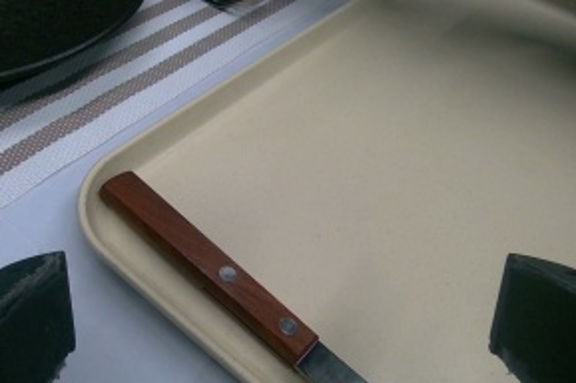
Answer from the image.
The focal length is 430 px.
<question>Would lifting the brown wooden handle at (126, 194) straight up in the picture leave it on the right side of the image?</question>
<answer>no</answer>
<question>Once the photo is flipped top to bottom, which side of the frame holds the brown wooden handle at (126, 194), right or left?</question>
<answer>left</answer>
